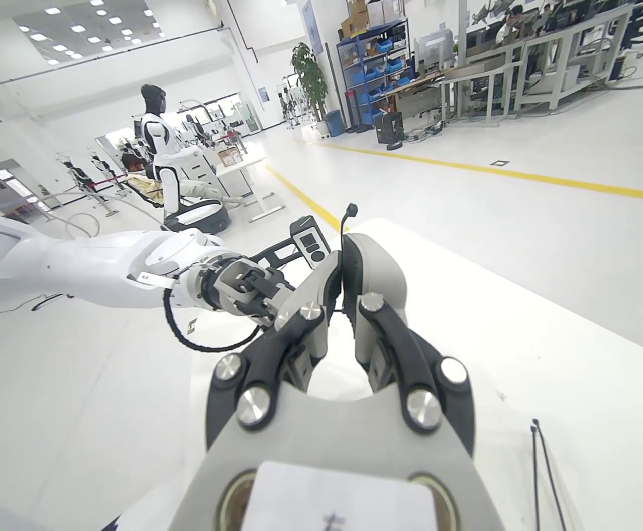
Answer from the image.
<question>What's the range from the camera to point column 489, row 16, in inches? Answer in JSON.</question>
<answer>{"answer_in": 111.6}</answer>
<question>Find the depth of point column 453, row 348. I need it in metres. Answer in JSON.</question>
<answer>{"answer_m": 0.346}</answer>
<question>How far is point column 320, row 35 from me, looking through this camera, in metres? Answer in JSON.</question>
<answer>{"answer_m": 4.040}</answer>
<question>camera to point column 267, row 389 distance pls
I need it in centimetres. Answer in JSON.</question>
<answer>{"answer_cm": 6.1}</answer>
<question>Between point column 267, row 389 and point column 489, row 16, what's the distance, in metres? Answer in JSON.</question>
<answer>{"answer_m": 4.497}</answer>
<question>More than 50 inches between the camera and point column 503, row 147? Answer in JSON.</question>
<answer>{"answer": true}</answer>
